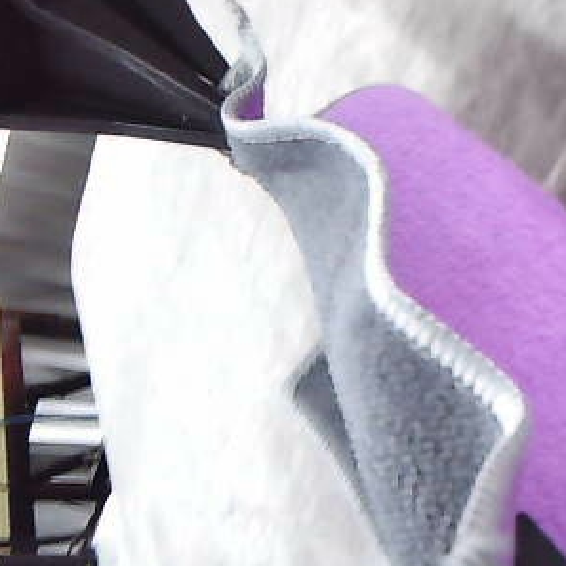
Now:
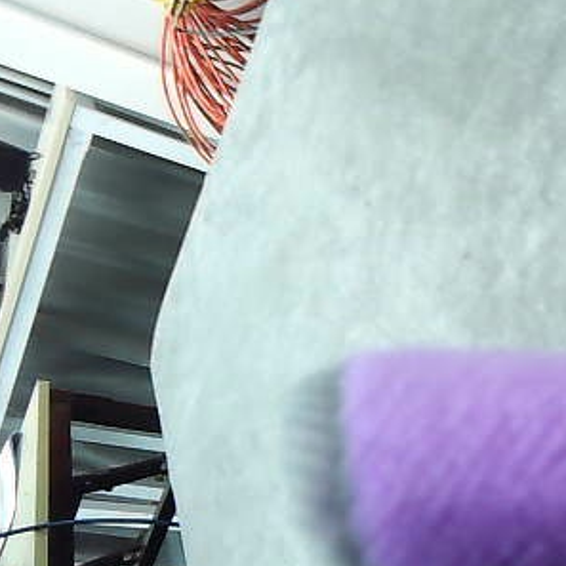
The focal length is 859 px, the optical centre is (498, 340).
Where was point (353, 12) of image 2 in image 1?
out of view
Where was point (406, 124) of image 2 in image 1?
hidden
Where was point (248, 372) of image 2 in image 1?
[134, 267]
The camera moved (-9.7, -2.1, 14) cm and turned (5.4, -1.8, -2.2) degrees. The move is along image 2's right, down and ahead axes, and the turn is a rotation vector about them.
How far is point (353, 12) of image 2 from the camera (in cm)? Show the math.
In image 1: out of view, so can't triangulate
Depth: about 46.9 cm
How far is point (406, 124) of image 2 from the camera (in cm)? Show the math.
In image 1: hidden, so can't triangulate
Depth: about 38.2 cm
